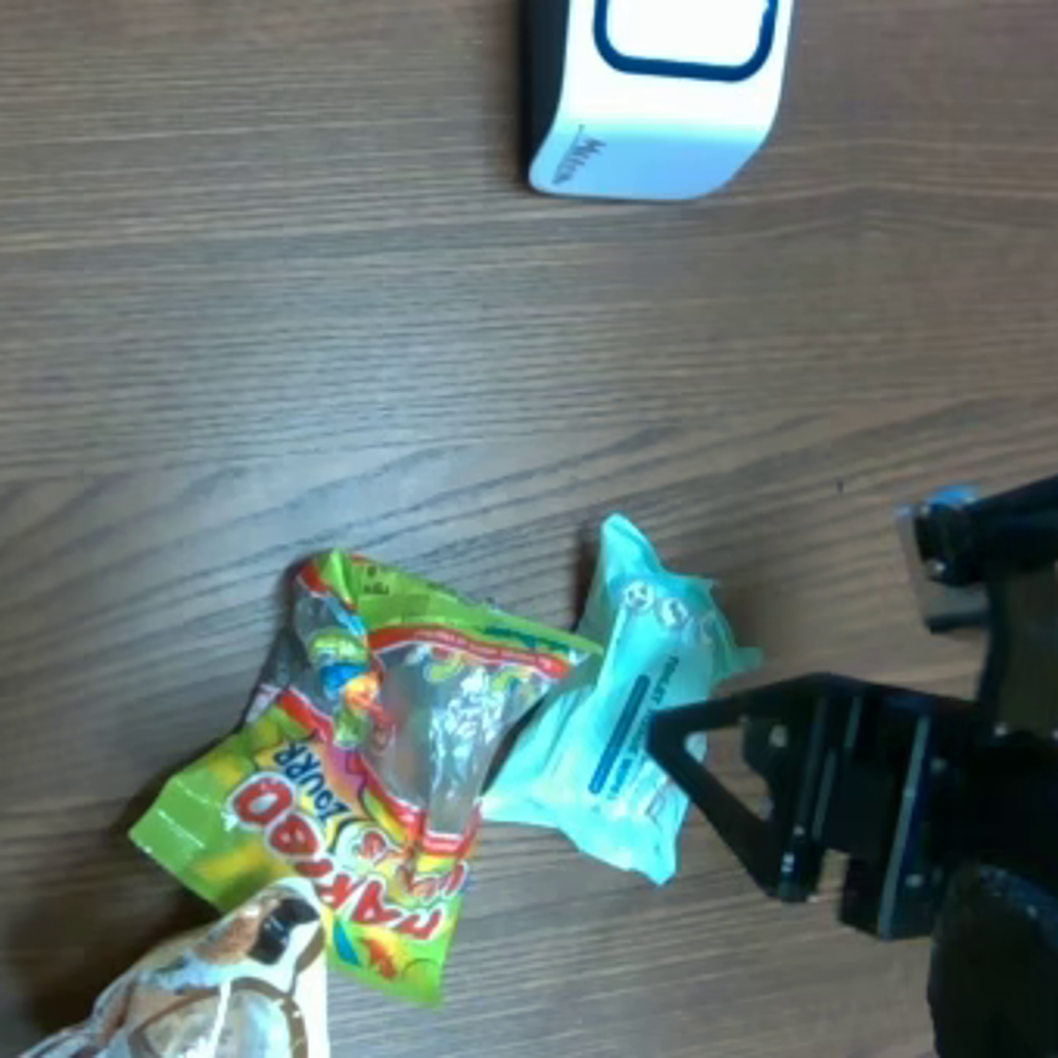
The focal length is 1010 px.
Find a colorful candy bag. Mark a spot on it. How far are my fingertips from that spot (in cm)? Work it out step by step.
Where the fingertips would meet: pixel (378, 921), depth ≈ 9.5 cm
Colorful candy bag: pixel (331, 795), depth ≈ 36.7 cm
Ahead = object depth - fingertip depth = 36.7 - 9.5 = 27.2 cm
Right of the fingertips ≈ -2.0 cm
Down from the fingertips ≈ 5.0 cm
Total distance = √(ahead² + right² + down²) = √(27.2² + (-2.0)² + 5.0²) = 27.7 cm
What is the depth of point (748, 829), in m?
0.311
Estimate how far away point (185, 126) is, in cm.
40.7
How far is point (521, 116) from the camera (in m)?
0.435
